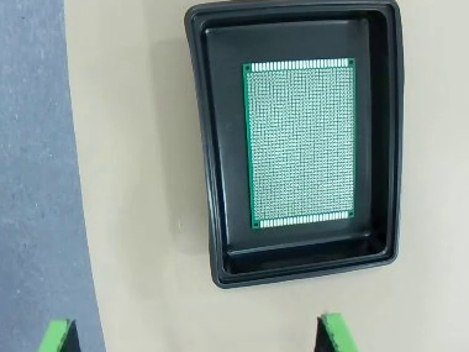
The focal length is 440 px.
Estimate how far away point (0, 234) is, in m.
1.281
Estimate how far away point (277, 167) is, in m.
0.311
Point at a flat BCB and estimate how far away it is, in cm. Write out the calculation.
Position in the image: (300, 142)
Opposite edges: (298, 61), (306, 223)
Size in the image = √((306 − 298)² + (223 − 61)²) = 162 px
Actual size ≈ 11.8 cm
Distance = focal length × actual size / size in the image = 440 × 11.8 / 162 = 32.0 cm
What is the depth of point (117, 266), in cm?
33.5
